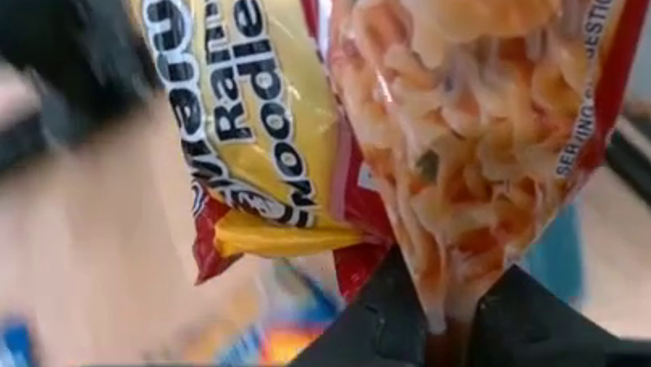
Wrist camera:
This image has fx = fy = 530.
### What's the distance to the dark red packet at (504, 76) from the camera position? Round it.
0.07 m

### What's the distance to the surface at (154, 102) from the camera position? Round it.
0.62 m

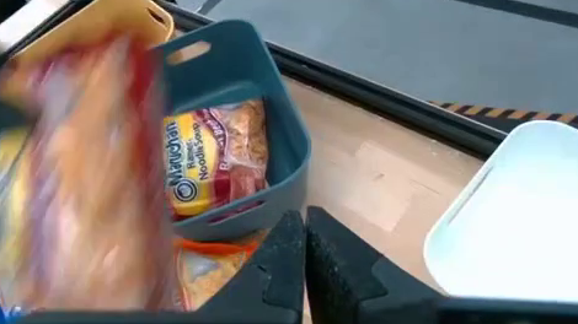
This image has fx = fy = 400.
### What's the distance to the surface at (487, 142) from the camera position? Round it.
0.36 m

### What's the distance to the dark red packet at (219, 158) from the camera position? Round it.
0.35 m

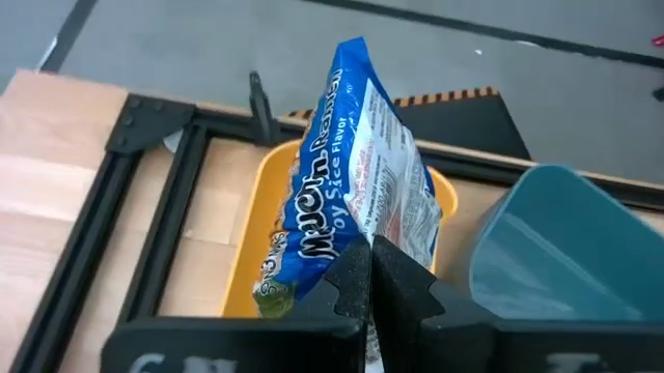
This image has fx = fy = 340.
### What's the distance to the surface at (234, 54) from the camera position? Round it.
1.36 m

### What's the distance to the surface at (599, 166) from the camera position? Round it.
1.41 m

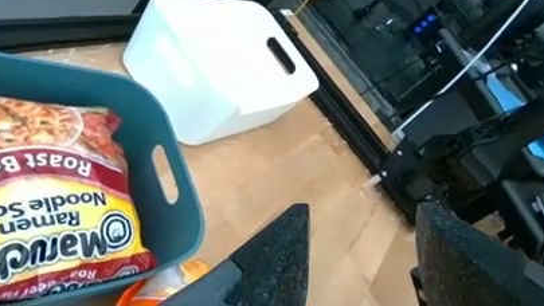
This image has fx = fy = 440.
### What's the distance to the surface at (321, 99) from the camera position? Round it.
0.69 m

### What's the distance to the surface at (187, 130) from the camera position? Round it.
0.44 m

